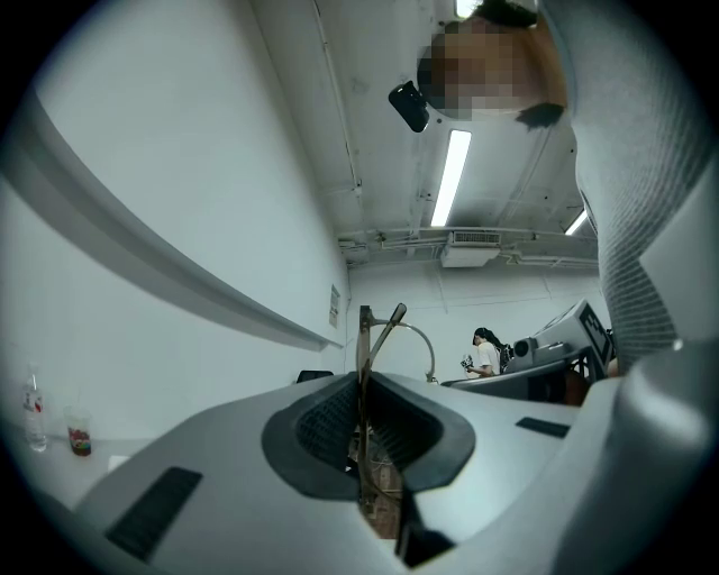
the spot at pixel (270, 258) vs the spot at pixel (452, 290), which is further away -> The spot at pixel (452, 290), by depth.
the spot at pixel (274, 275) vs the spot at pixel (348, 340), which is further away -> The spot at pixel (348, 340), by depth.
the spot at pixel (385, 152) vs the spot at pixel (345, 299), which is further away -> The spot at pixel (345, 299), by depth.
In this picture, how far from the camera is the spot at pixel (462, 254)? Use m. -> The spot at pixel (462, 254) sits about 2.82 m away.
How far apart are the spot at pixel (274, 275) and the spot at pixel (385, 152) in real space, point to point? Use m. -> It's about 2.01 m.
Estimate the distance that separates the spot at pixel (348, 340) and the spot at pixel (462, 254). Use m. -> Close to 2.66 m.
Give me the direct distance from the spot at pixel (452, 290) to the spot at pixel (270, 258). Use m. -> It's about 3.31 m.
